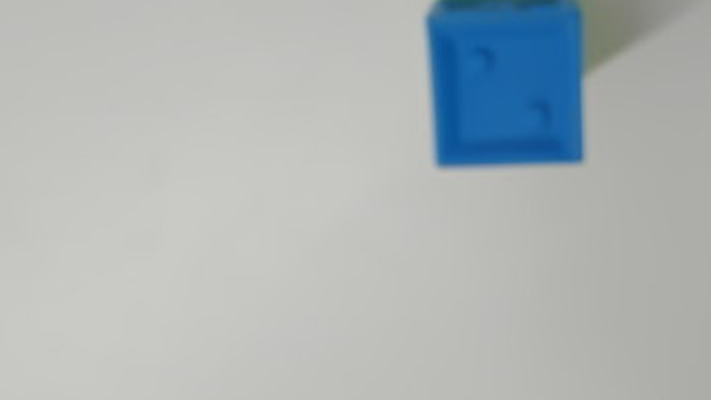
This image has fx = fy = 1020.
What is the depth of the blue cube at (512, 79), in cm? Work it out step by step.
Physical span ≈ 5.1 cm
Opposite edges: (434, 81), (581, 78)
Apparent span = √((581 - 434)² + (81 - 78)²) = 147 px
Depth = focal length × physical span / apparent span = 1020 × 5.1 / 147 = 35.4 cm
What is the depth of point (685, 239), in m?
0.48
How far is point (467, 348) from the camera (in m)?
0.50
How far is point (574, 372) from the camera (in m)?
0.50
